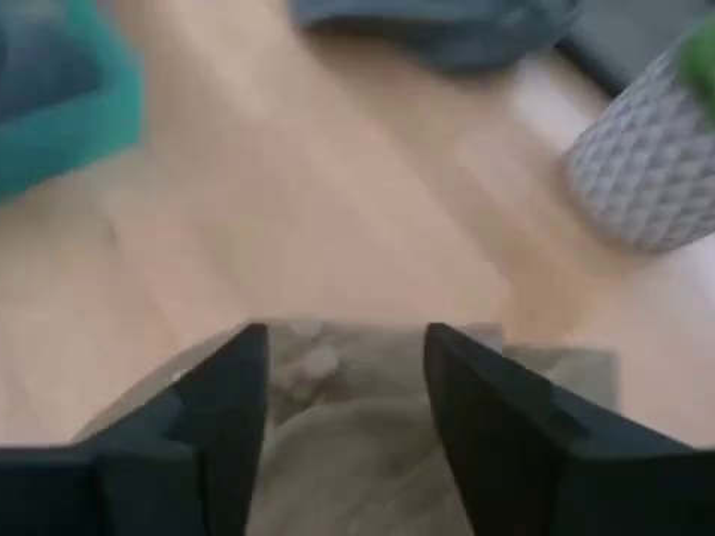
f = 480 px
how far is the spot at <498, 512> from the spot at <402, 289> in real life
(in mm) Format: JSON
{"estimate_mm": 292}
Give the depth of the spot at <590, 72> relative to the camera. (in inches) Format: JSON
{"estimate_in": 20.5}
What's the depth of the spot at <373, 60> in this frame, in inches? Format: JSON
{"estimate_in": 18.4}
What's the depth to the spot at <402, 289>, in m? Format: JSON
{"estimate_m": 0.370}
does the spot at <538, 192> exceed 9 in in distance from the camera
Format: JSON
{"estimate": true}
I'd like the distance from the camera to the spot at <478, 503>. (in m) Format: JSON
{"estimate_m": 0.086}
